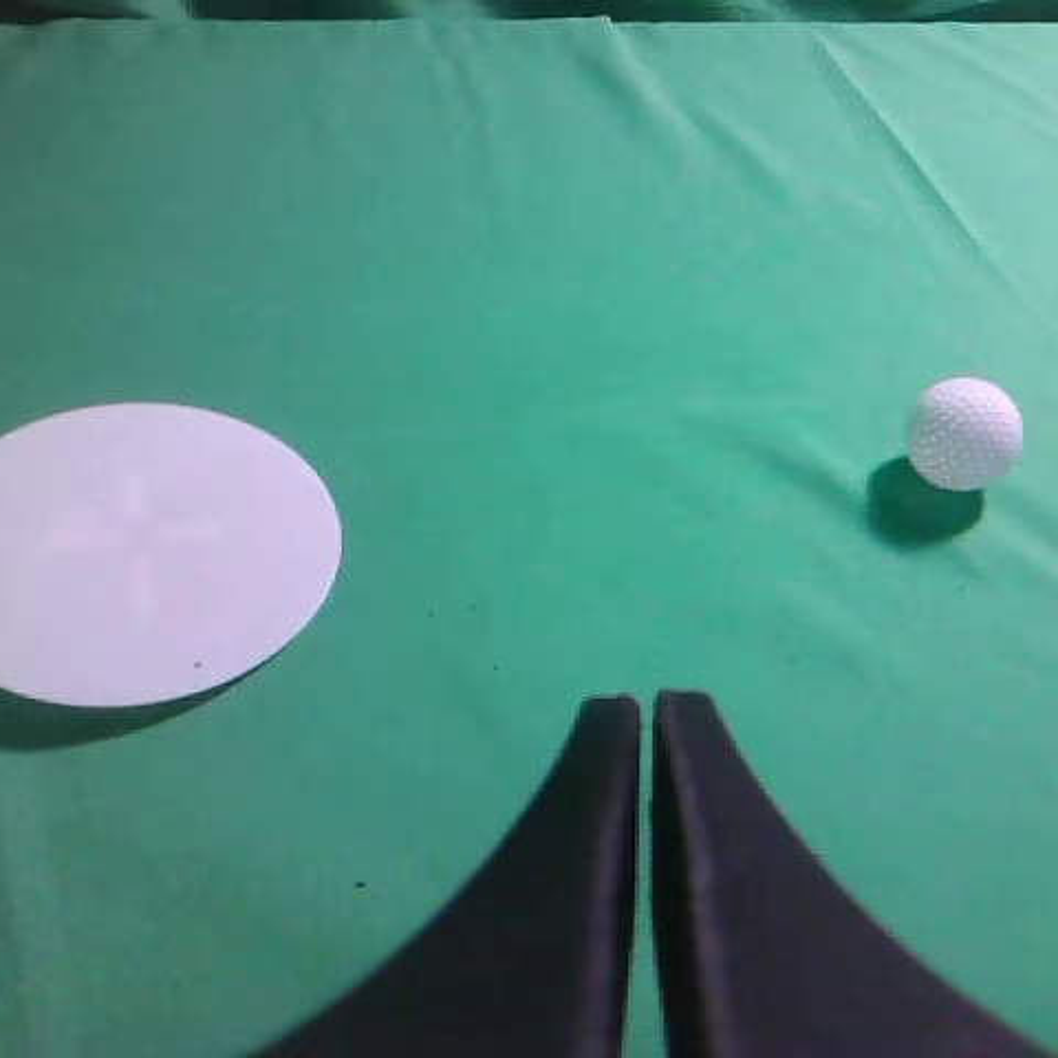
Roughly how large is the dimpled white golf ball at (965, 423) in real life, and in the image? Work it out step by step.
Actual size ≈ 3.9 cm
Edges: (965, 378), (965, 490)
Size in pixels = 490 − 378 = 112 px
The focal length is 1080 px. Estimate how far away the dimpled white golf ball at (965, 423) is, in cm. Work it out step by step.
Depth = focal length × actual size ÷ size in pixels = 1080 × 3.9 ÷ 112 = 37.6 cm
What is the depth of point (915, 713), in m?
0.322
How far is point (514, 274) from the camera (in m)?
0.466
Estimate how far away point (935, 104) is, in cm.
62.3
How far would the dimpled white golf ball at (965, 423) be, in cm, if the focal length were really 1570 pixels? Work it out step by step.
Depth = focal length × actual size ÷ size in pixels = 1570 × 3.9 ÷ 112 = 54.7 cm
